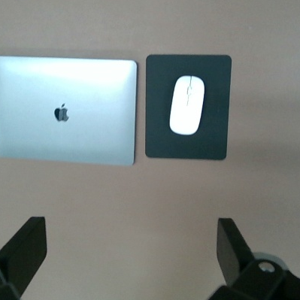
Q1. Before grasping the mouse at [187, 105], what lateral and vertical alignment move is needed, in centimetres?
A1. To aim the arm at the mouse at [187, 105], jog it 8.2 centimetres right and 6.0 centimetres up.

